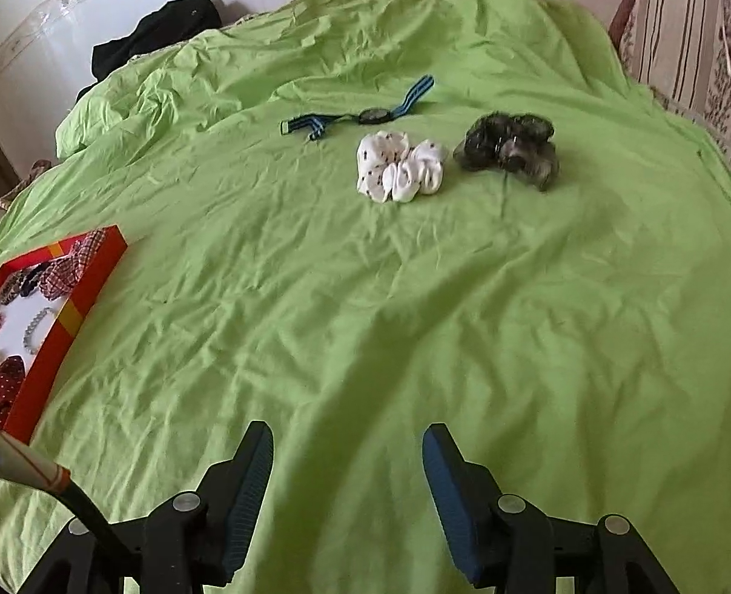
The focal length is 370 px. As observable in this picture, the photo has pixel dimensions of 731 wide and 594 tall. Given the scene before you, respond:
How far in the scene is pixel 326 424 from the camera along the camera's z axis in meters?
0.170

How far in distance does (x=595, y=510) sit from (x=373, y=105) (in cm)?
52.6

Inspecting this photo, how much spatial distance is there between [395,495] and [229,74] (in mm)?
647

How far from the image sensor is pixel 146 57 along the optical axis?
555mm

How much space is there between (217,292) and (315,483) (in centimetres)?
17.3

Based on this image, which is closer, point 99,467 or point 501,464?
point 501,464

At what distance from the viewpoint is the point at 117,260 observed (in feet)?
1.094

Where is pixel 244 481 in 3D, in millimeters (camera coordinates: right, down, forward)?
(-30, 46, 82)

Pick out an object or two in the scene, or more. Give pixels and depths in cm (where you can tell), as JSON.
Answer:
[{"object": "striped-band watch", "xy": [365, 117]}, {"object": "white scrunchie", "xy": [402, 168], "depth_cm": 30.9}, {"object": "dark sheer scrunchie", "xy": [511, 150], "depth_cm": 28.0}]

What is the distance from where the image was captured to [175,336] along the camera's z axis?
24.4 cm

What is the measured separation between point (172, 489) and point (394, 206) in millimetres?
268

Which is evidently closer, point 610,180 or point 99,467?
point 99,467

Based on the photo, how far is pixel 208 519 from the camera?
67 millimetres

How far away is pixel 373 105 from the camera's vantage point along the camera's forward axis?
0.486 m

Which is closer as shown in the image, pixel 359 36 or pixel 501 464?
pixel 501 464

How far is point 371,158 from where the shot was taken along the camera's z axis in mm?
326

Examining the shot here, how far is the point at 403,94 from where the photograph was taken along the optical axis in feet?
1.612

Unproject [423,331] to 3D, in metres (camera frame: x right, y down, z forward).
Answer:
(0.033, 0.020, 0.213)
